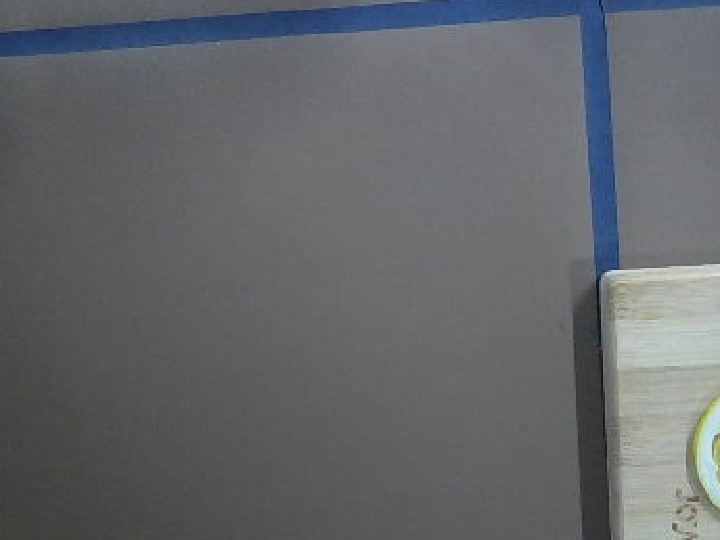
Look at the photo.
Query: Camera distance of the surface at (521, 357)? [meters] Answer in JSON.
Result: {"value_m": 0.349}
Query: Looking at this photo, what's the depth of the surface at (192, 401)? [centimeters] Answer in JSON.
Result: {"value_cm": 36.1}
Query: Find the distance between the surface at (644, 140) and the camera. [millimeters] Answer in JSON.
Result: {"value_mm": 338}
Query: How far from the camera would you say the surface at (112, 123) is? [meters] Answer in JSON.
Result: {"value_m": 0.353}
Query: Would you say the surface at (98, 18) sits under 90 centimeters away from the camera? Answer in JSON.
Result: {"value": true}
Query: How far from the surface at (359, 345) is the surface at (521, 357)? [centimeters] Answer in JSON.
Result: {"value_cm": 6.4}
